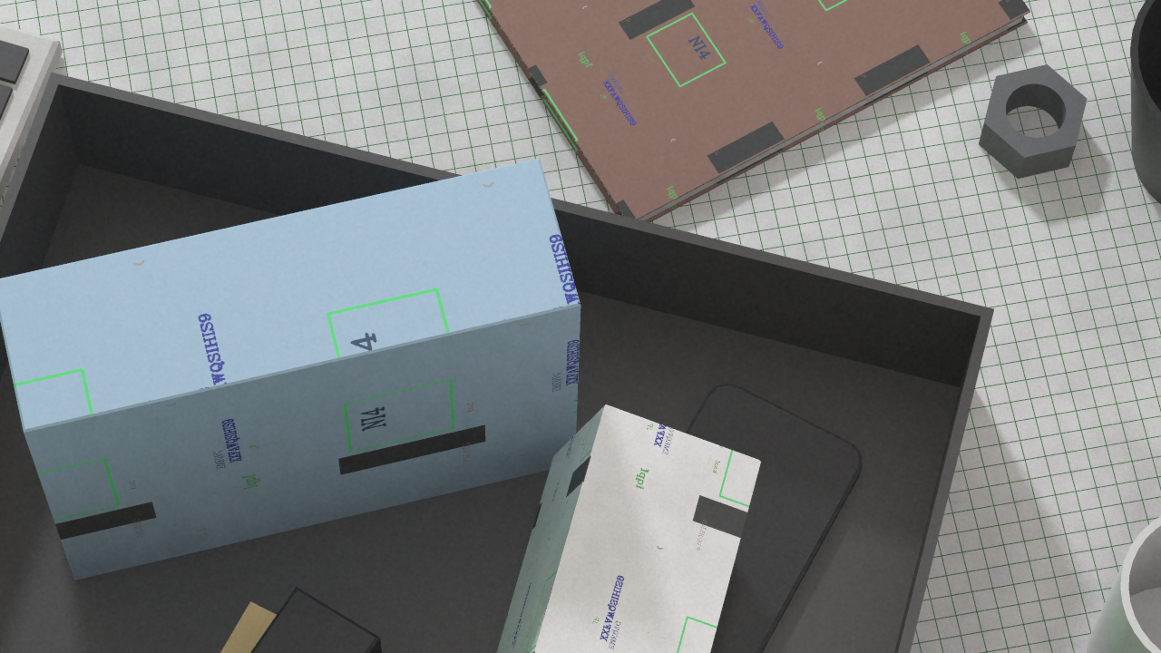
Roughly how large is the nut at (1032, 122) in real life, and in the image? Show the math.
Real size ≈ 4.9 cm
Edges: (1018, 178), (1047, 65)
Size in the image = √((1047 - 1018)² + (178 - 65)²) = 117 px
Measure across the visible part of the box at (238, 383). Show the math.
Real size ≈ 20.2 cm
Edges: (23, 432), (580, 307)
Size in the image = √((580 - 23)² + (432 - 307)²) = 571 px
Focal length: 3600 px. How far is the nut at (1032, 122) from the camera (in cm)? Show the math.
Depth = focal length · real size / size in the image = 3600 · 4.9 / 117 = 150.8 cm
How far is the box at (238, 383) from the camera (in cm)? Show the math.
Depth = focal length · real size / size in the image = 3600 · 20.2 / 571 = 127.4 cm
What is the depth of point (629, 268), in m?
1.428
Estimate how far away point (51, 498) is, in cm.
132.6
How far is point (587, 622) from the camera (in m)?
1.313
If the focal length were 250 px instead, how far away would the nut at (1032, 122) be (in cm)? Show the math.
Depth = focal length · real size / size in the image = 250 · 4.9 / 117 = 10.5 cm
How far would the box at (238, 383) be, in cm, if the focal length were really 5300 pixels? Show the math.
Depth = focal length · real size / size in the image = 5300 · 20.2 / 571 = 187.5 cm
